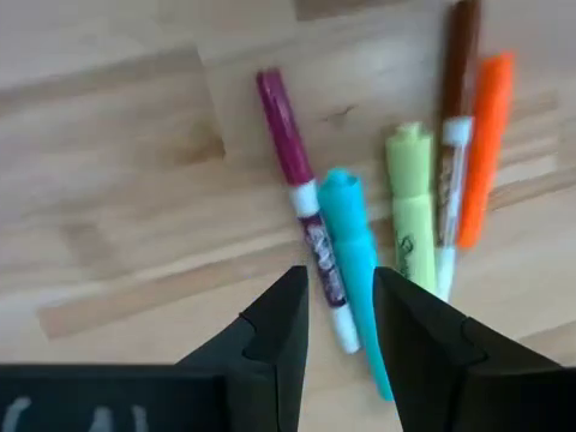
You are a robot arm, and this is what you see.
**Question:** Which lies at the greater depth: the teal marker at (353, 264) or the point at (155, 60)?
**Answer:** The teal marker at (353, 264)

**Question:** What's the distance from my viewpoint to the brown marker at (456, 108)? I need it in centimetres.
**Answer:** 16.7 centimetres

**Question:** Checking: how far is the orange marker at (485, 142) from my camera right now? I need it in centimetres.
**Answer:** 17.2 centimetres

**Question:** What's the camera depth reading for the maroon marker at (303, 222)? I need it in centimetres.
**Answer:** 17.7 centimetres

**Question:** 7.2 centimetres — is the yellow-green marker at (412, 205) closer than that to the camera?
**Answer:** No

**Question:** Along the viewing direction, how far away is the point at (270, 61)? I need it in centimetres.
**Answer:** 15.7 centimetres

